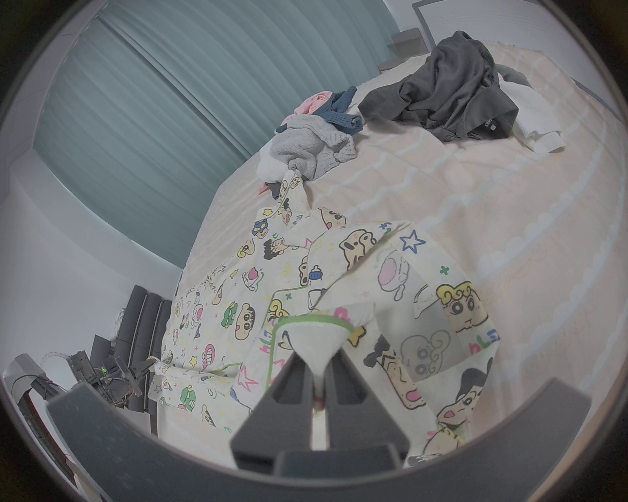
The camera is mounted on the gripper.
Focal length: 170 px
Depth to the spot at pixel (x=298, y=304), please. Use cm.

19.5 cm

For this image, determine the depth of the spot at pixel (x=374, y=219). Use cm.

20.5 cm

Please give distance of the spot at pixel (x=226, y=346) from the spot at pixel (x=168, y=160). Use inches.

64.8 in

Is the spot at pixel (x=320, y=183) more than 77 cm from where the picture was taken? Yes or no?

no

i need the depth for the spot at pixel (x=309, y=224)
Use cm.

23.1 cm

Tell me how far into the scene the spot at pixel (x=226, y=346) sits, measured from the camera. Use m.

0.222 m

